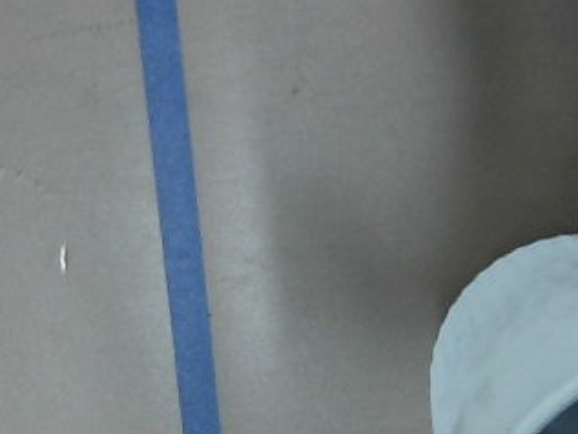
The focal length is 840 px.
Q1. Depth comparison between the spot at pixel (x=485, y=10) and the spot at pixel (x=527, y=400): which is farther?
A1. spot at pixel (x=485, y=10)

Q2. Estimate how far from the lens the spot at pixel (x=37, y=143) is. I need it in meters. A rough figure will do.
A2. 0.22

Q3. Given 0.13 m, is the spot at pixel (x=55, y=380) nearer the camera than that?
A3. Nope

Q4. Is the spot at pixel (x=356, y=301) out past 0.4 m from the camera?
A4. Nope

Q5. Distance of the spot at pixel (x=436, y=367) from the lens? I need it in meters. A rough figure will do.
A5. 0.21

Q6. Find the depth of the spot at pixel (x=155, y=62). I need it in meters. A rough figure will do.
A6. 0.22

